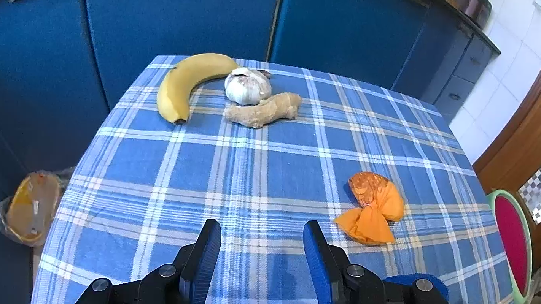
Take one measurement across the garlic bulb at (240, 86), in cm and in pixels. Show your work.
Physical size ~ 5.4 cm
Edges: (224, 88), (271, 84)
Size in the image = sqrt((271 - 224)**2 + (88 - 84)**2) = 47 px
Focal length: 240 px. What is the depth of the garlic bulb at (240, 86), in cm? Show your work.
Depth = focal length * physical size / size in the image = 240 * 5.4 / 47 = 27.6 cm
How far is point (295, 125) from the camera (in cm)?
26.5
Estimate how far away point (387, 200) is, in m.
0.19
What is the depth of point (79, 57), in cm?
32.2
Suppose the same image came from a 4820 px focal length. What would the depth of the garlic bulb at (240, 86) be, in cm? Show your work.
Depth = focal length * physical size / size in the image = 4820 * 5.4 / 47 = 553.8 cm
